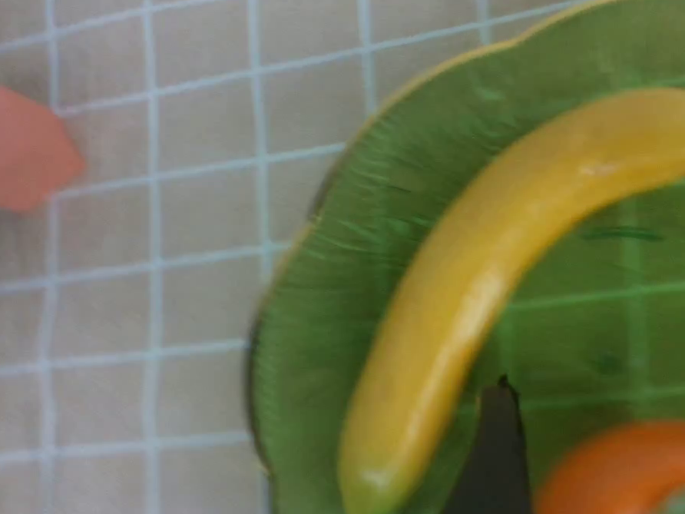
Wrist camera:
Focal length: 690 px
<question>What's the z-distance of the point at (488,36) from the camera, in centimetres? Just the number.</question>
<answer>28.4</answer>
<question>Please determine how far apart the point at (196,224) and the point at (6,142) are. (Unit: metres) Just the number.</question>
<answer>0.086</answer>
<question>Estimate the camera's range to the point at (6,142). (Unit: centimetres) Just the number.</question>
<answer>31.8</answer>
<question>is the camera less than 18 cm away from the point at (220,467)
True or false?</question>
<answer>false</answer>
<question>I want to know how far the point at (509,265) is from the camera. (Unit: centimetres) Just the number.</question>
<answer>21.9</answer>
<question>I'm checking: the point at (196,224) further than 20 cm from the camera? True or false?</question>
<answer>true</answer>
